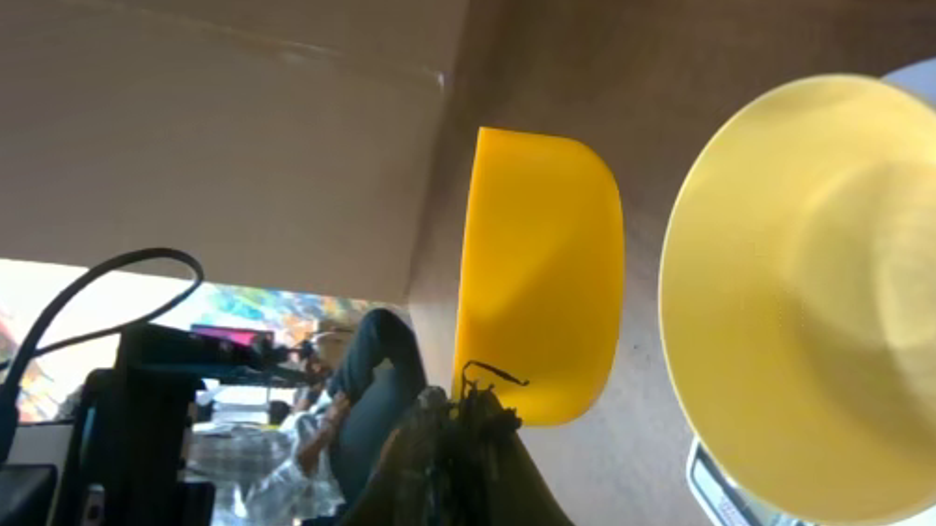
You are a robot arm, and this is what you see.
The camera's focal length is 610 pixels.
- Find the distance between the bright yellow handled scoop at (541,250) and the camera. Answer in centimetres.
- 12.1 centimetres
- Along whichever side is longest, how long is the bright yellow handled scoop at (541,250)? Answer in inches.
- 2.4 inches
